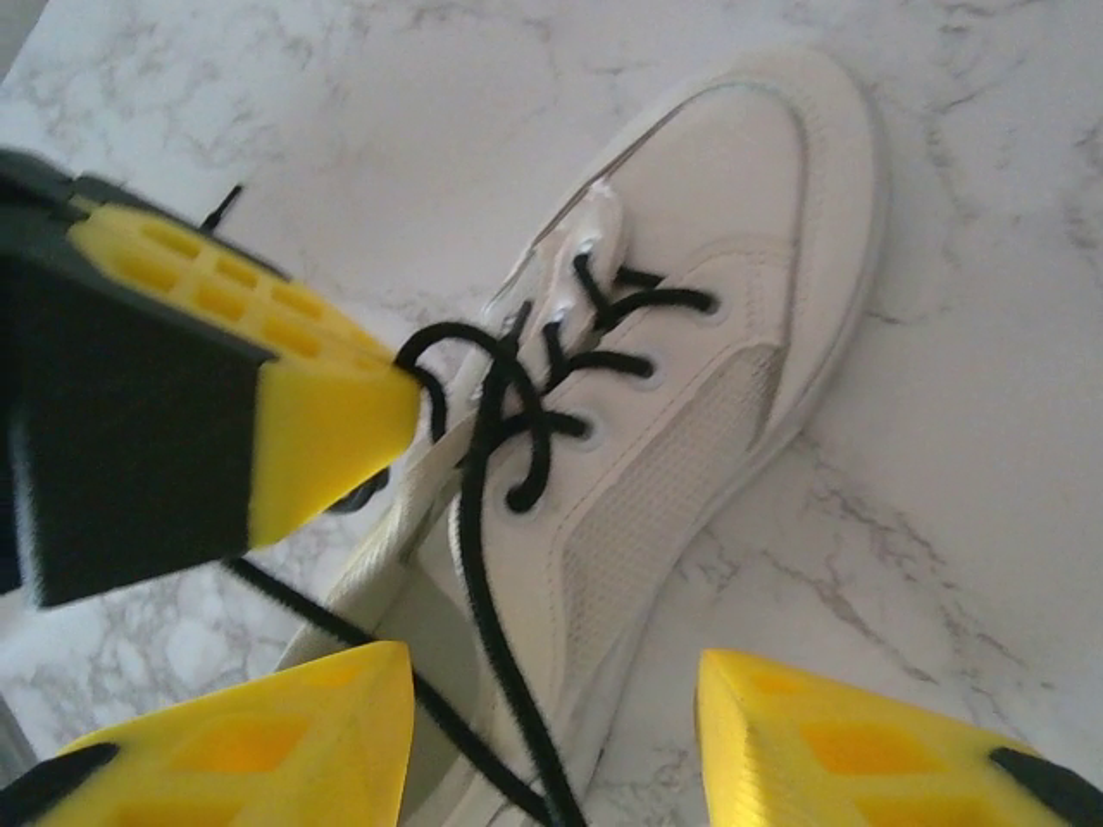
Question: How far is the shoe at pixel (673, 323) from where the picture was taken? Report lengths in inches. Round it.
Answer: 6 inches

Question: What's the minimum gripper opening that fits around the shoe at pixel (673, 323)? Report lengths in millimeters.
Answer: 83 millimeters

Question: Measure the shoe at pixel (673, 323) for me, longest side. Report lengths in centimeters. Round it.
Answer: 17 centimeters

